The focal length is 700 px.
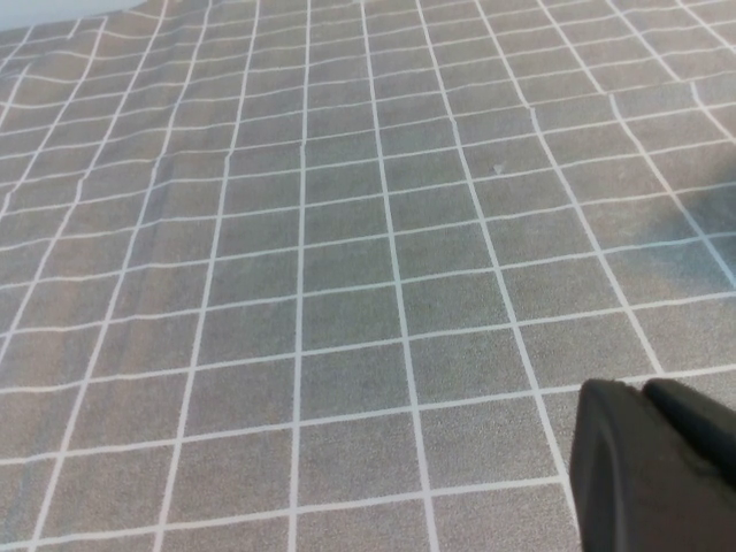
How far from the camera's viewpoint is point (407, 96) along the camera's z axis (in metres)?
0.51

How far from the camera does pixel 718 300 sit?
32.1 cm

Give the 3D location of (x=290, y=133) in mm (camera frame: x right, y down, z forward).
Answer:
(-52, -111, 493)

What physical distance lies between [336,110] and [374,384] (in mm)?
264

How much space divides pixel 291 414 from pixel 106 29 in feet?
1.79

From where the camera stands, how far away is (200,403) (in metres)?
0.32

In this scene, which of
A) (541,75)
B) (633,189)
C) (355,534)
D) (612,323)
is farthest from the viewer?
(541,75)

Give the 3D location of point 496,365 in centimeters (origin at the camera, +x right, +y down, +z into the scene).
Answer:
(5.9, 3.3, 31.0)

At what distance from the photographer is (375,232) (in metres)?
0.39

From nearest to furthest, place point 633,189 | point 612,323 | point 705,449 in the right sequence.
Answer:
point 705,449, point 612,323, point 633,189

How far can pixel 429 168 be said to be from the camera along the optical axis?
1.427 ft

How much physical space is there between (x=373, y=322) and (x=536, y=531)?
12.7 cm

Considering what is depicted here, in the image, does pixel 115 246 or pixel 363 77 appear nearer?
pixel 115 246

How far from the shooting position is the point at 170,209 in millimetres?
439

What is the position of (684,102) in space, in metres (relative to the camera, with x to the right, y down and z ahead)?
(0.204, -0.120, 0.448)

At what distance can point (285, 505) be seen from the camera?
0.27 m

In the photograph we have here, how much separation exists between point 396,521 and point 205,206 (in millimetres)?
249

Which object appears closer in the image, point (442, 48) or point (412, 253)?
point (412, 253)

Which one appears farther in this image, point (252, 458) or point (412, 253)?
point (412, 253)

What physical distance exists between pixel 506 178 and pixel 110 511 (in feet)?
0.91

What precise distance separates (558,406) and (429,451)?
5.7 centimetres

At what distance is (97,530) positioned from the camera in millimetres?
276

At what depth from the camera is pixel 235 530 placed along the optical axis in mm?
267
